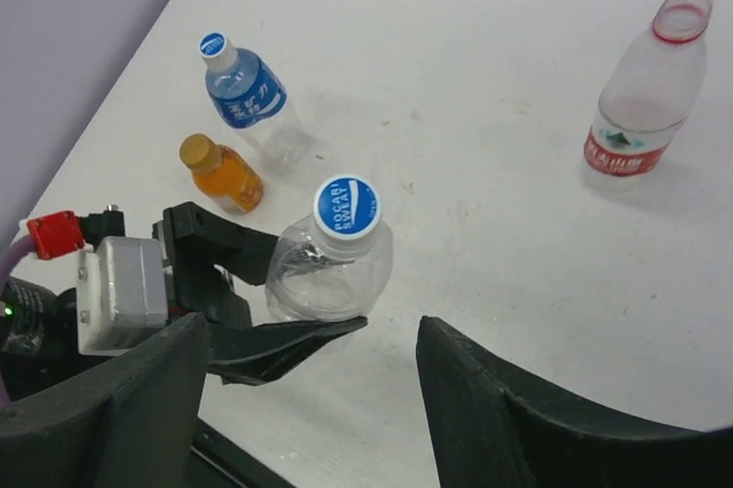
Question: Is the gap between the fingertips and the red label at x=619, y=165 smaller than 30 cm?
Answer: No.

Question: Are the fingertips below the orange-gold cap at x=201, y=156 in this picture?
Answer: Yes.

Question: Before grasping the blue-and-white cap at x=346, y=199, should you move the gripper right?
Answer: Yes.

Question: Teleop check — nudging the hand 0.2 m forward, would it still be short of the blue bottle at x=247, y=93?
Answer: Yes.

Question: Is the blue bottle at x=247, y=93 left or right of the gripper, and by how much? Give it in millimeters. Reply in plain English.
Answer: The horizontal offset in the image from the tool tip to the blue bottle at x=247, y=93 is 69 mm left.

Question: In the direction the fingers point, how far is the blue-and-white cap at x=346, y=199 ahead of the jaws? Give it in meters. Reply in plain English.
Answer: Ignoring sideways offset, the blue-and-white cap at x=346, y=199 is ahead of the fingertips along the gripper's axis by 0.070 m.

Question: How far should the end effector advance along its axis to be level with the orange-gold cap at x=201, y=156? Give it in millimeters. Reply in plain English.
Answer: Counting only the direction the gripper points, the orange-gold cap at x=201, y=156 is ahead of the jaw tips by 352 mm.

